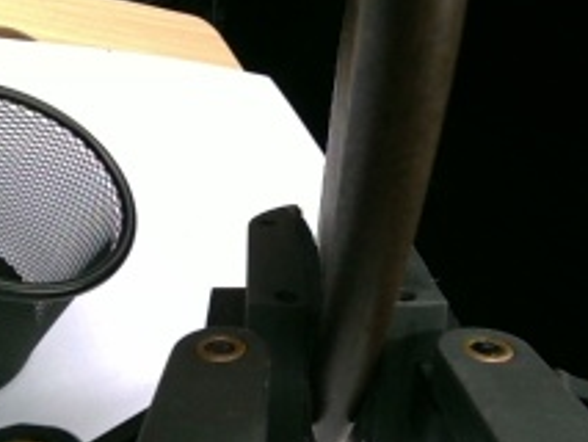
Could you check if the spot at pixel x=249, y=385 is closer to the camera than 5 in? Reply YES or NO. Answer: YES
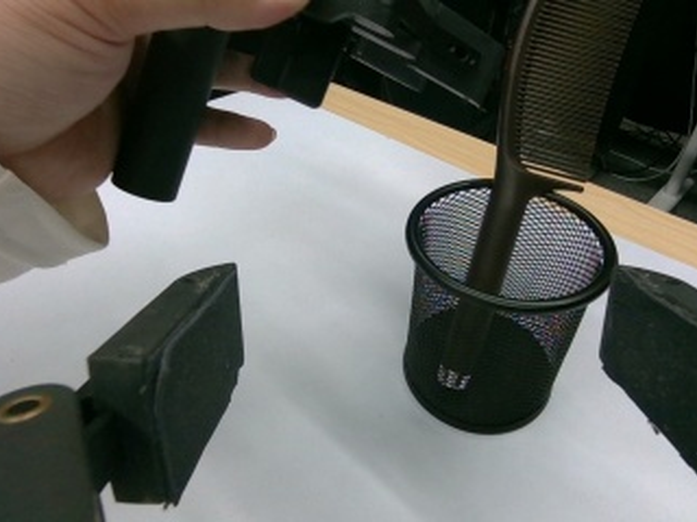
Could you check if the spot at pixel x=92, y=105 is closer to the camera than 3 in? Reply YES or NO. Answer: NO
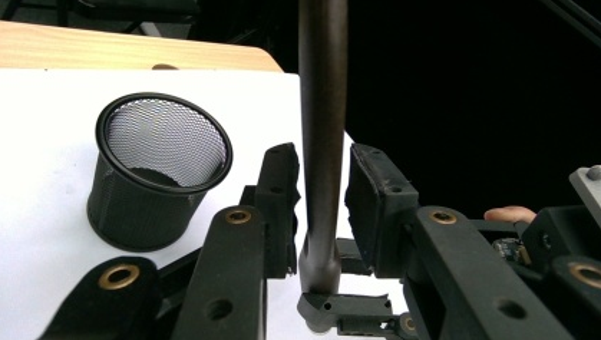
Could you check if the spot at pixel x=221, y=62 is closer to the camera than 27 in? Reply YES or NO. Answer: YES
